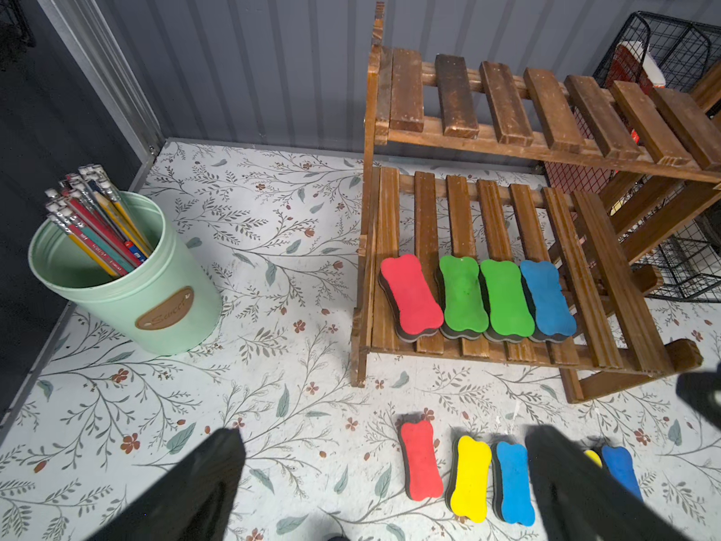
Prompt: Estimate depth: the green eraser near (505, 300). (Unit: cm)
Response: About 25.8 cm from the camera.

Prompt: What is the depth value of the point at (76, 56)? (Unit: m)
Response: It's roughly 0.472 m from the lens.

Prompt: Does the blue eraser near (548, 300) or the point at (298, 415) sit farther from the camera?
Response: The point at (298, 415), I'd say.

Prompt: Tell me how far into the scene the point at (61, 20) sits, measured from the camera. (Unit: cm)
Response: Depth: 44.1 cm.

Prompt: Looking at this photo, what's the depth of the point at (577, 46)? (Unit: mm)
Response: Its depth is about 454 mm.

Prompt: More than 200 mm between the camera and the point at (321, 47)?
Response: Yep

